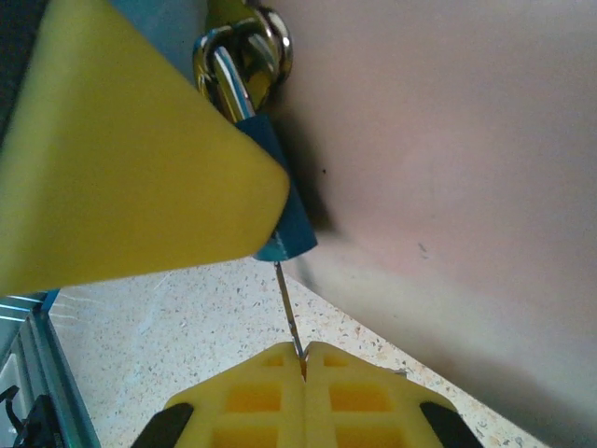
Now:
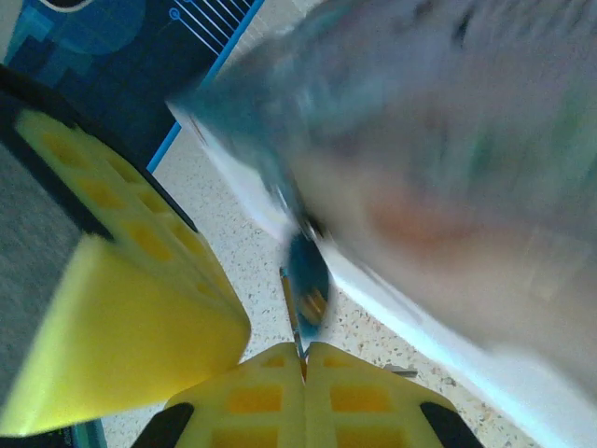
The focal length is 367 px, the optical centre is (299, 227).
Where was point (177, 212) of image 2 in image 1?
moved
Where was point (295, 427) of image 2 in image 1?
on the gripper
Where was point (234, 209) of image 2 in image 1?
hidden
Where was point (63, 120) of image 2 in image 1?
moved
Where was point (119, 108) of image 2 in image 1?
hidden
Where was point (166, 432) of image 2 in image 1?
on the gripper
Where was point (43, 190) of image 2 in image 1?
moved
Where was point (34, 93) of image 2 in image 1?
moved
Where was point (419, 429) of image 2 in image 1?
on the gripper
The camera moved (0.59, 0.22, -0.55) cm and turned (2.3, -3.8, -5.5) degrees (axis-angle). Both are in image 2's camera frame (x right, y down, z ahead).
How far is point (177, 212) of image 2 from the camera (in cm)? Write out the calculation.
Match in image 1: it moved, so can't triangulate
Estimated depth ≈ 9.7 cm
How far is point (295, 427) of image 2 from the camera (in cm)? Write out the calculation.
Match in image 1: it moves with the camera, so can't triangulate
Estimated depth ≈ 5.7 cm
